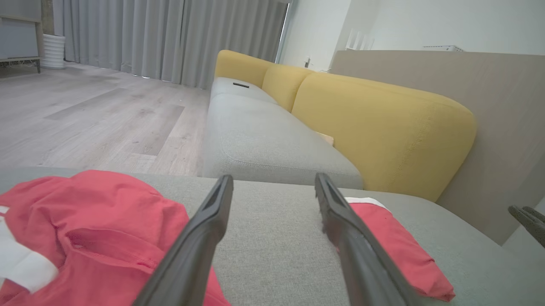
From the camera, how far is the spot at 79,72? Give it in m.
Approximately 2.387 m.
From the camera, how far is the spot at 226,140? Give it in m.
Approximately 0.707 m.
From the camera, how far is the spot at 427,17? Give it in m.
Approximately 1.270 m.
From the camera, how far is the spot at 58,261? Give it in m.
Approximately 0.170 m.
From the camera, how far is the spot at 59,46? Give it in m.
Approximately 2.189 m.
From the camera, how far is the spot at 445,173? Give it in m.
Approximately 0.759 m.
